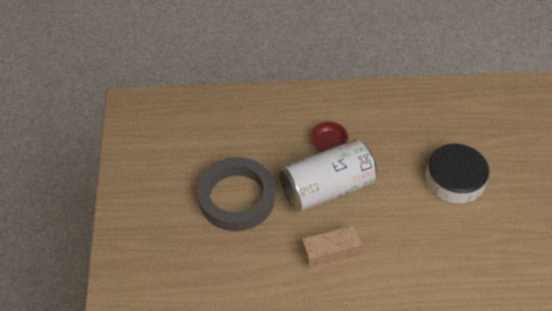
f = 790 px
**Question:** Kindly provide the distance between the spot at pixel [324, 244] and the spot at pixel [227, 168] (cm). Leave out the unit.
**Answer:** 18

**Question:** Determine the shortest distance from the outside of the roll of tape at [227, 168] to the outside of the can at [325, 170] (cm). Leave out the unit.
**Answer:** 1

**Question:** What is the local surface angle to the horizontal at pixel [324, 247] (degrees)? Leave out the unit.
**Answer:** 0

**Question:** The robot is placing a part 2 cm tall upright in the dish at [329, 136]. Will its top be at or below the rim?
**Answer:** No

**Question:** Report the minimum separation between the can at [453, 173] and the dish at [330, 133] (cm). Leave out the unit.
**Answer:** 12

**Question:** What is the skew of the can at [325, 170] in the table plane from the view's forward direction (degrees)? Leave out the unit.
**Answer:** 66

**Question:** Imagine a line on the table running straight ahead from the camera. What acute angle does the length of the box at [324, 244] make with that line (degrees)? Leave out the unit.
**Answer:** 74

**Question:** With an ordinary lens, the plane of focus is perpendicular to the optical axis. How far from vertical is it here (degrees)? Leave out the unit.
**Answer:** 54

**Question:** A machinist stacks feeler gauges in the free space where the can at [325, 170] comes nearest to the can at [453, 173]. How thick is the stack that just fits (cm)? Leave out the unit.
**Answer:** 7

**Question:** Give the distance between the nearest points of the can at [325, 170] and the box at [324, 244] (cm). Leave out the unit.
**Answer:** 4

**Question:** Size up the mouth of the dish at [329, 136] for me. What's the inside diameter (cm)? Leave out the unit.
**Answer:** 5

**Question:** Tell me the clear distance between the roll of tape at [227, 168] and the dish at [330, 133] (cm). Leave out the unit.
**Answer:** 8

